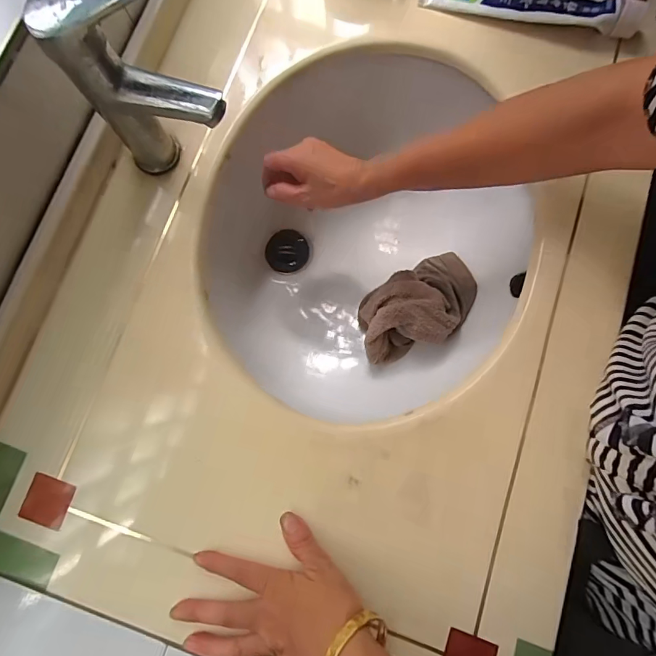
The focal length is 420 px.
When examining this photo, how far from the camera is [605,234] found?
404mm

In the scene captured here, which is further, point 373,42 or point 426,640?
point 373,42

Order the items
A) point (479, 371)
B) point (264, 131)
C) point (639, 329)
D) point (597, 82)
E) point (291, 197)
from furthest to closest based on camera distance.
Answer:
point (264, 131)
point (291, 197)
point (479, 371)
point (639, 329)
point (597, 82)

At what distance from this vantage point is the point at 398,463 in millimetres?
370

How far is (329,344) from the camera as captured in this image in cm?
54.4

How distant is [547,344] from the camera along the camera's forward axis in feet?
1.299

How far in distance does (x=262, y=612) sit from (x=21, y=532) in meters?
0.217

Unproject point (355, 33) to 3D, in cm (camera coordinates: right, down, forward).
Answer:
(2.9, -31.8, 44.4)

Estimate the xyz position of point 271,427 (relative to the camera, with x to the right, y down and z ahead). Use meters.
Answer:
(-0.050, 0.088, 0.383)

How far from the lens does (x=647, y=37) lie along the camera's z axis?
43.4cm

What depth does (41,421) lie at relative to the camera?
0.391 m

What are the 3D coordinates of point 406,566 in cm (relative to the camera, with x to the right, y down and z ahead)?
(6.6, 19.7, 36.1)

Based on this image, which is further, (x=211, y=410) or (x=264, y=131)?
(x=264, y=131)

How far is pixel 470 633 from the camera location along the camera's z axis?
0.352 m

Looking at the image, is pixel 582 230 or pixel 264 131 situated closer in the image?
pixel 582 230

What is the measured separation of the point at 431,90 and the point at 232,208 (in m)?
0.309

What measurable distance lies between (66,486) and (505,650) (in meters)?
0.388

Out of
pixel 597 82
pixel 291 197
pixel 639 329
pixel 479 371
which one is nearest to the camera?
pixel 597 82

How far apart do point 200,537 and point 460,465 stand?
233 mm

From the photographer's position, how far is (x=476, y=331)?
49.0 cm

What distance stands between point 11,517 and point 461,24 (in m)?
0.643

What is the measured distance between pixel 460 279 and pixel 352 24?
0.304m

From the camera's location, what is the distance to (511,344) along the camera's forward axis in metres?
0.392
